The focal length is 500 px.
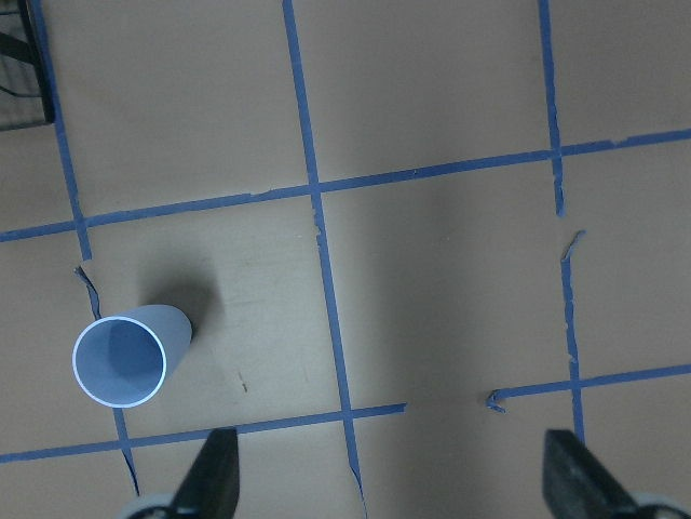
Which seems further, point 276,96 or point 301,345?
point 301,345

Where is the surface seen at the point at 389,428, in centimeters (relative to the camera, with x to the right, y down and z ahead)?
(4.3, 17.6, 52.7)

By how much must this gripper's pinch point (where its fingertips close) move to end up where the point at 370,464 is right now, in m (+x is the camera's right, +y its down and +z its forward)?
(0.011, 0.158, 0.372)

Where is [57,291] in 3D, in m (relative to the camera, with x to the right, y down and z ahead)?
(-0.298, 0.031, 0.513)

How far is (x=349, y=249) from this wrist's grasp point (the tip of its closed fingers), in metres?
0.35

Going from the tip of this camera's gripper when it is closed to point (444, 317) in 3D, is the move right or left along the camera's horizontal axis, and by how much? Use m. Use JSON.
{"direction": "right", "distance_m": 0.085}

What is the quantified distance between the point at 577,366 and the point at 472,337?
0.11 m

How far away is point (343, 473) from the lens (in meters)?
0.53

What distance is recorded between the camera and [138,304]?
514 millimetres

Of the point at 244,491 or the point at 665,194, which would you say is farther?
the point at 244,491

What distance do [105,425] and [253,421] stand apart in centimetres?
15.8

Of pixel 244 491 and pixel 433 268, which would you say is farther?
pixel 244 491

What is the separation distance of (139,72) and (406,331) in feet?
1.20

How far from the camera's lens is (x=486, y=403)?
521 millimetres

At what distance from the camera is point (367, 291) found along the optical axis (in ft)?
1.67

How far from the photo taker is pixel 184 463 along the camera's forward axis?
0.54m

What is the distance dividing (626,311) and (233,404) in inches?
16.35

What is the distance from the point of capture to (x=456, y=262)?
0.50 metres

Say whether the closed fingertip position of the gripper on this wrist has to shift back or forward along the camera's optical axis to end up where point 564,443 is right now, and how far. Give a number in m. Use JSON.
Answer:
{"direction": "back", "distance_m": 0.026}

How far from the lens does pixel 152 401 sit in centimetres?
52.8

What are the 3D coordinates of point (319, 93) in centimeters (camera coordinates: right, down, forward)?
(-2.8, -16.2, 48.4)

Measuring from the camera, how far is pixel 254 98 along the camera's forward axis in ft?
1.59

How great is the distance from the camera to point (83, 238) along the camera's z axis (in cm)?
50.5

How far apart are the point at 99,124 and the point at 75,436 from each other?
0.33 m

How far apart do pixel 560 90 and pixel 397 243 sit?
0.702 ft
